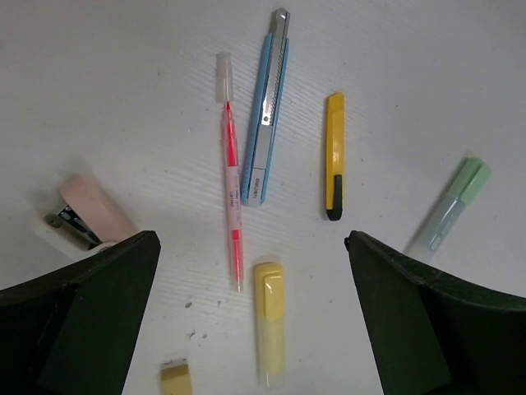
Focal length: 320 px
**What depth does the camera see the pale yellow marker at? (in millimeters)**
268 mm.

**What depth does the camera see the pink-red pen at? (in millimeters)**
238 mm.

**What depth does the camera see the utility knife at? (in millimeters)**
235 mm.

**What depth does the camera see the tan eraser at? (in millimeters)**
254 mm.

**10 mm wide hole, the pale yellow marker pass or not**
Nope

